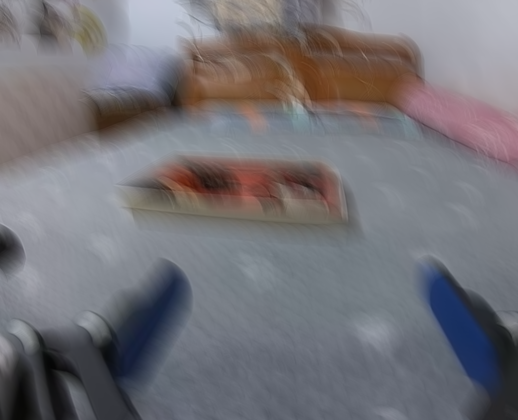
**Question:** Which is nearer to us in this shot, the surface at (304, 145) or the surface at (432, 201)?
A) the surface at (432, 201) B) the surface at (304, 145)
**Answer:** A

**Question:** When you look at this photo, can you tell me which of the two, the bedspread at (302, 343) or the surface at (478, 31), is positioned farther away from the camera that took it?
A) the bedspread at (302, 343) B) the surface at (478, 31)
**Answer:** B

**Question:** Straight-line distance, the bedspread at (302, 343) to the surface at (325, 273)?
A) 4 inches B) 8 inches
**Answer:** A

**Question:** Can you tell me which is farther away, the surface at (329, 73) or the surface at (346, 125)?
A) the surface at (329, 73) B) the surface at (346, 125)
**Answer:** A

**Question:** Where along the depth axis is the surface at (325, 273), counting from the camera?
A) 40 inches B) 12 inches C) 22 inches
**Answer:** B

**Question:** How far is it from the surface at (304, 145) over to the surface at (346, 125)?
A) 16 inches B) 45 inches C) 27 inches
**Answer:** C

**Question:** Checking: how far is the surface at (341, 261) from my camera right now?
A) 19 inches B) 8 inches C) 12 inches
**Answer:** C

